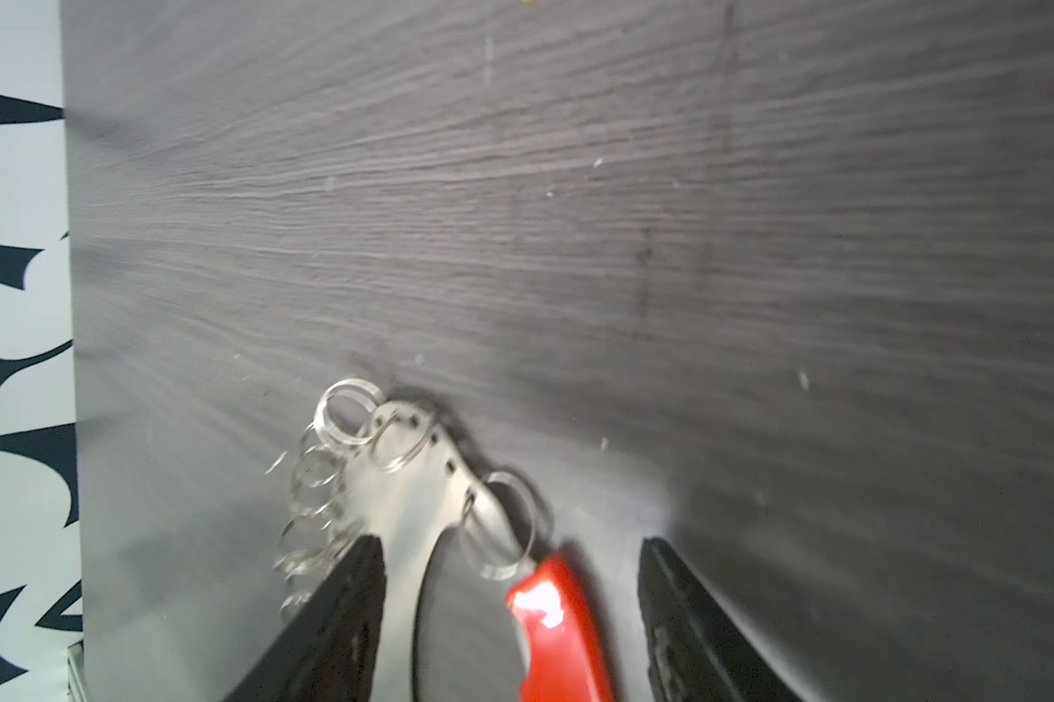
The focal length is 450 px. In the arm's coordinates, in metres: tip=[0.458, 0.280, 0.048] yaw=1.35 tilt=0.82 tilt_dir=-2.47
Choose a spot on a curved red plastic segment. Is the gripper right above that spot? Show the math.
Curved red plastic segment: pixel (547, 602)
Spot straight below the gripper: (574, 513)
Error right in the picture ≈ -0.005 m
Error up in the picture ≈ -0.021 m
Picture right, in the arm's axes = (cos(yaw), sin(yaw)) = (cos(1.35), sin(1.35)) = (0.219, 0.976)
Picture up, in the arm's axes = (-sin(yaw), cos(yaw)) = (-0.976, 0.219)
Move = error right × picture right + error up × picture up = -0.005 × (0.219, 0.976) + (-0.021) × (-0.976, 0.219) = (0.019, -0.009) m
Target = tip + move = (0.458, 0.280) + (0.019, -0.009) = (0.477, 0.271) m
Length of the move = √(0.019² + (-0.009)²) = 0.021 m
Lined up (within 0.02 m)? 0.021 ≥ 0.02, so no
